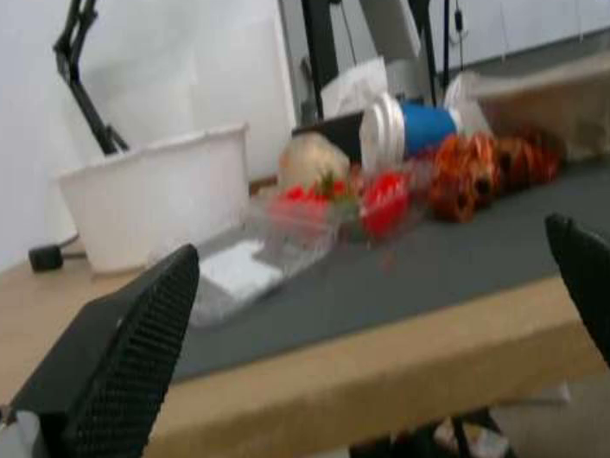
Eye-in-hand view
The distance from the camera to pixel (x=308, y=322) comes out to 0.222 m.
Pixel (x=308, y=322) lies at a distance from pixel (x=12, y=423) of about 0.163 m.
The actual distance between pixel (x=467, y=3) and pixel (x=250, y=391) is close to 2.691 m.
From where the picture was taken, pixel (x=360, y=239) is about 0.302 m away.
From the camera's viewpoint, the closer of pixel (x=12, y=423) and pixel (x=429, y=51) is pixel (x=12, y=423).
Between pixel (x=187, y=84) and pixel (x=250, y=391), the one more in the foreground is pixel (x=250, y=391).
In camera coordinates, pixel (x=467, y=3) has a depth of 2.432 m.
Pixel (x=429, y=51) and pixel (x=187, y=84) are 2.049 m apart.
